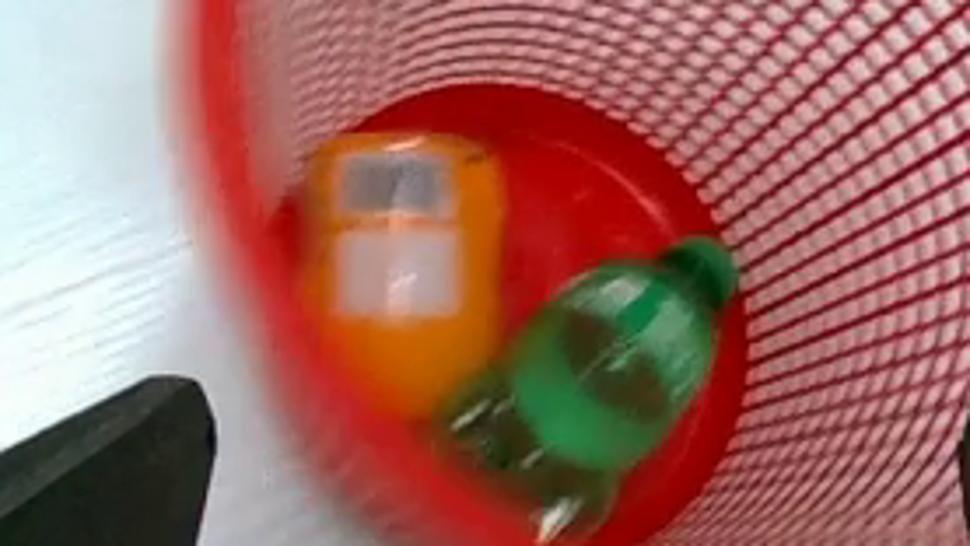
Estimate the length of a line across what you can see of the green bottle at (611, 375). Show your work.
Real size ≈ 5.6 cm
Edges: (539, 312), (673, 429)
Size in the image = √((673 − 539)² + (429 − 312)²) = 178 px
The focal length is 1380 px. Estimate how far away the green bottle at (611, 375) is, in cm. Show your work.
Depth = focal length × real size ÷ size in the image = 1380 × 5.6 ÷ 178 = 43.4 cm
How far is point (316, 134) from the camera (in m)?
0.46
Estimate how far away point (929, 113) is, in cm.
43.8
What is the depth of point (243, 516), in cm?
44.6
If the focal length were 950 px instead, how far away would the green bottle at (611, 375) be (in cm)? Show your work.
Depth = focal length × real size ÷ size in the image = 950 × 5.6 ÷ 178 = 29.9 cm
